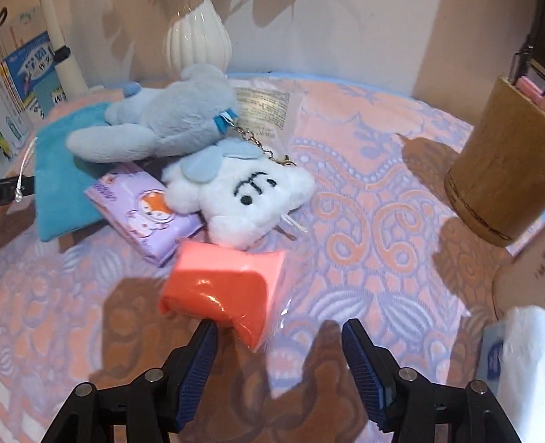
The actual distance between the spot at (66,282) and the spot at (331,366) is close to 18.9 cm.
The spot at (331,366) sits 11.2 cm from the camera.
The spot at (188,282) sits 11.7 cm from the camera.
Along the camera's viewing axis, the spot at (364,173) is 19.5 cm out.
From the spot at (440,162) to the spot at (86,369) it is 33.4 cm.
